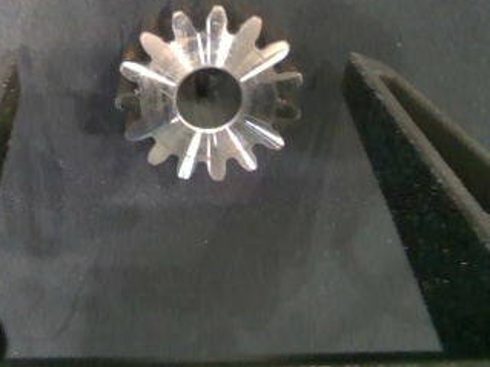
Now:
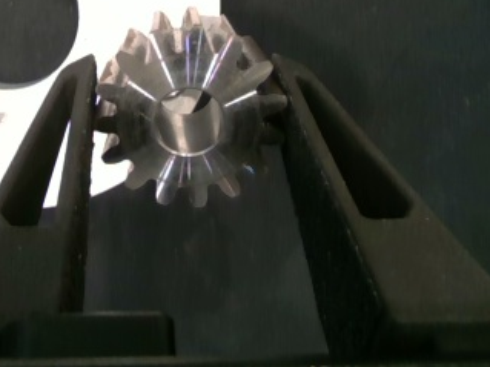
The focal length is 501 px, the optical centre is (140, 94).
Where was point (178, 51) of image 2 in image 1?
moved
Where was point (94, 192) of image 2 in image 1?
out of view
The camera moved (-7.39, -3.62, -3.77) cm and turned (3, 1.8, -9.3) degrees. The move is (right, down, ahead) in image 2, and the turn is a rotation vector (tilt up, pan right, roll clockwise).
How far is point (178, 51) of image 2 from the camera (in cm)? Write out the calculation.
Same point in image 1: it moved, so can't triangulate
Estimated depth ~ 10.5 cm
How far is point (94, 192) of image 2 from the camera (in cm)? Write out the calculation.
Same point in image 1: out of view, so can't triangulate
Estimated depth ~ 17.2 cm
